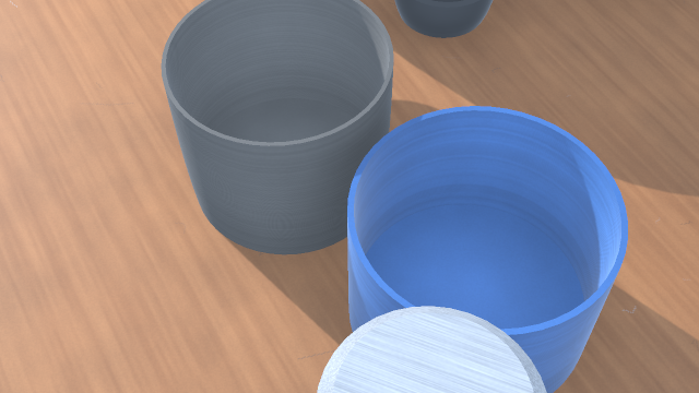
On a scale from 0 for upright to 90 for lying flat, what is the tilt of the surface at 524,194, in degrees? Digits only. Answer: 0
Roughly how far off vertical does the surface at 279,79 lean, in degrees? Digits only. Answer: 3
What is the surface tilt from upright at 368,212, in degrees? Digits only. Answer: 0
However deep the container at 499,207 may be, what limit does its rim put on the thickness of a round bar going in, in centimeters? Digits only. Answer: 9.2
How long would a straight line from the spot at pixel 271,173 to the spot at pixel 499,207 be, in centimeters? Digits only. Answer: 10.8
